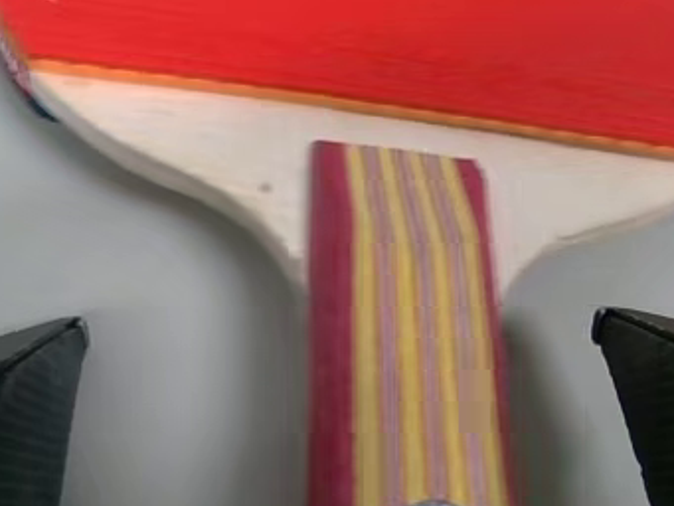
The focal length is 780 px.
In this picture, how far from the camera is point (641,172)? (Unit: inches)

5 inches.

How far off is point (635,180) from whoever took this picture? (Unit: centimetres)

13 centimetres.

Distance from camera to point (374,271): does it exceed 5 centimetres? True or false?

True.

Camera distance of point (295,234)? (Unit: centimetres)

10 centimetres.

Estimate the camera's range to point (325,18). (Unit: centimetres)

12 centimetres.

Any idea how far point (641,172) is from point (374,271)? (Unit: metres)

0.06 metres.

